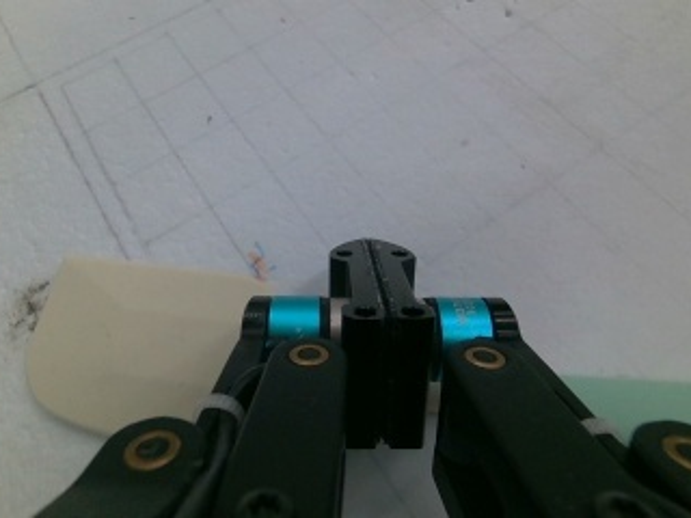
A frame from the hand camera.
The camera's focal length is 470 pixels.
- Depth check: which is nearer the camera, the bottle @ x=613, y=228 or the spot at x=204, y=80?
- no bottle in this image
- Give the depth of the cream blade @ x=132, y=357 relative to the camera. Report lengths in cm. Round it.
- 11 centimeters
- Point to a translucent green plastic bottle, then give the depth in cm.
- no translucent green plastic bottle in view
